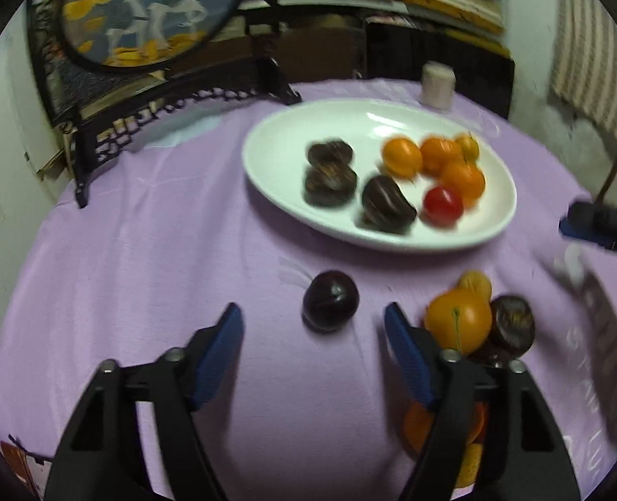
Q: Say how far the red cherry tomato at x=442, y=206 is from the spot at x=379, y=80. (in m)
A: 0.518
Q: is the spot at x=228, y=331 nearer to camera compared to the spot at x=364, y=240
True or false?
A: true
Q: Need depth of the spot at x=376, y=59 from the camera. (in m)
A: 2.152
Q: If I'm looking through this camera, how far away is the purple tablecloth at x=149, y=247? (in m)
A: 0.175
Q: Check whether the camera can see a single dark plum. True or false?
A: true
